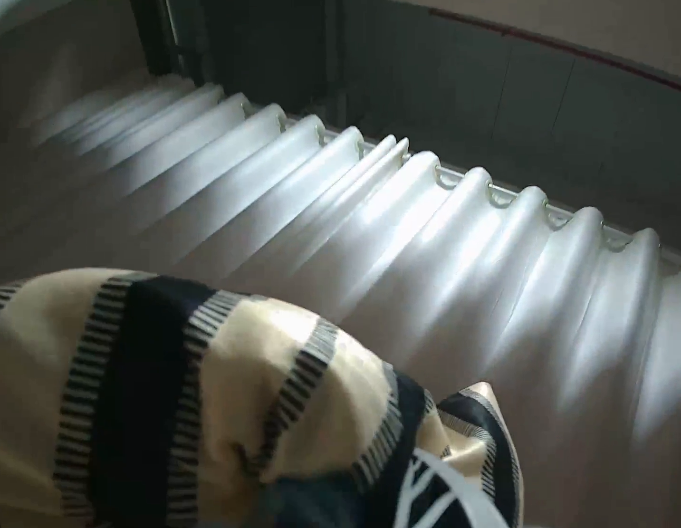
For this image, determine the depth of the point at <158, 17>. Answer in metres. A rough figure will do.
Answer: 2.8
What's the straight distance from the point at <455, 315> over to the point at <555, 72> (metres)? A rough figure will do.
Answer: 2.9
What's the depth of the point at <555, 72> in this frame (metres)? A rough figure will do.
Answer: 3.4
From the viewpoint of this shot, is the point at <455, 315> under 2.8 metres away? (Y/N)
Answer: Y
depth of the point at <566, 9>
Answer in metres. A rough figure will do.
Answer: 1.0
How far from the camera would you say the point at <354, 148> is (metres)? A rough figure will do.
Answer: 2.0
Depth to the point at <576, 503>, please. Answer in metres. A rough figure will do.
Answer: 1.0
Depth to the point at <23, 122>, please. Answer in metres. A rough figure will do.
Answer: 2.2
